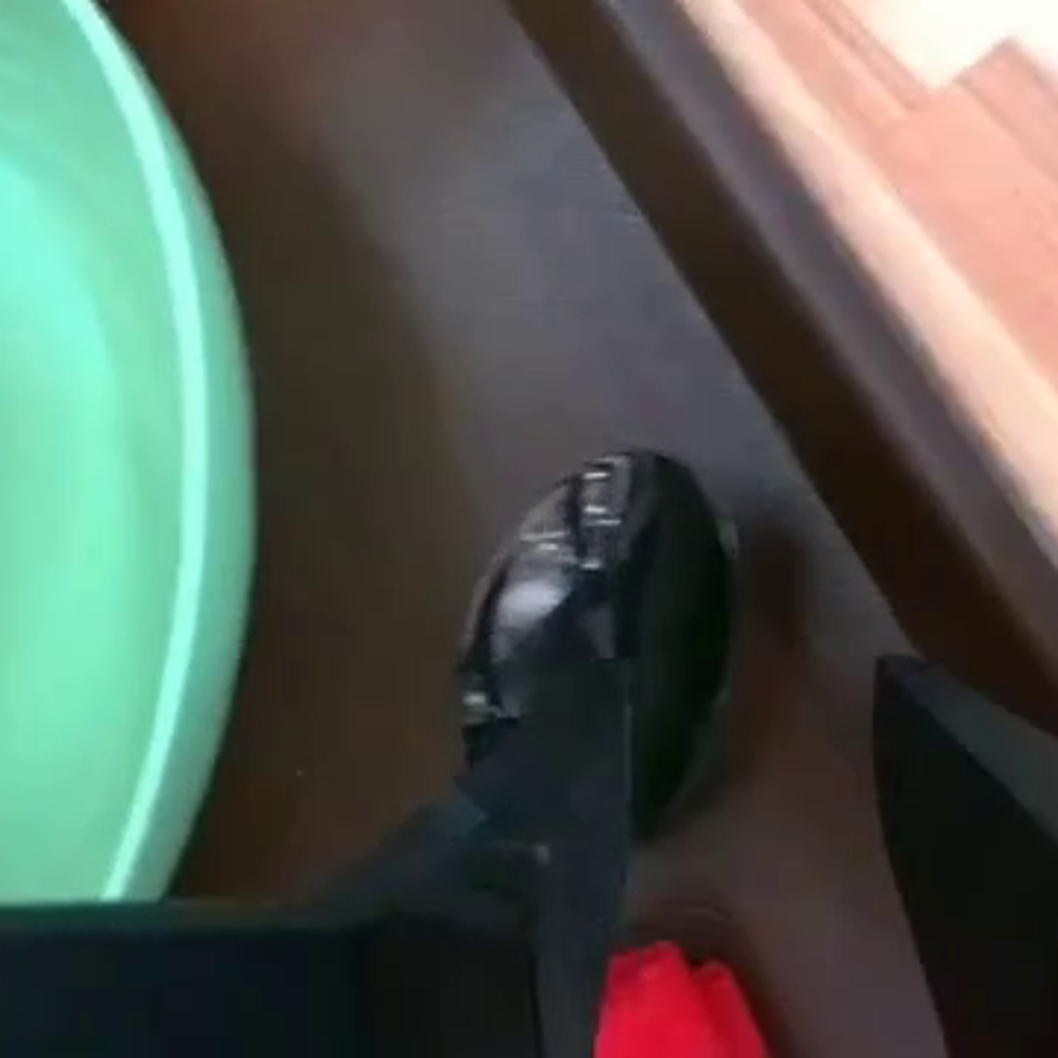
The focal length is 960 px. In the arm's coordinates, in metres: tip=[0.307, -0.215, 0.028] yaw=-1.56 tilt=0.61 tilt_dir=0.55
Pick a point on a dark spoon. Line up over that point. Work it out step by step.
Dark spoon: at (612, 589)
Going straight down, the gripper lands at: (803, 691)
Offset right in the image ≈ -0.019 m
Offset up in the image ≈ 0.013 m
Image right, in the arm's axes = (cos(yaw), sin(yaw)) = (cos(-1.56), sin(-1.56)) = (0.011, -1.000)
Image up, in the arm's axes = (-sin(yaw), cos(yaw)) = (1.000, 0.011)
Move = offset right × image right + offset up × image up = -0.019 × (0.011, -1.000) + 0.013 × (1.000, 0.011) = (0.013, 0.019) m
Goal = tip + move = (0.307, -0.215) + (0.013, 0.019) = (0.320, -0.196) m
Length of the move = √(0.013² + 0.019²) = 0.023 m
Lined up to begin with (within 0.02 m)? 0.023 ≥ 0.02, so no
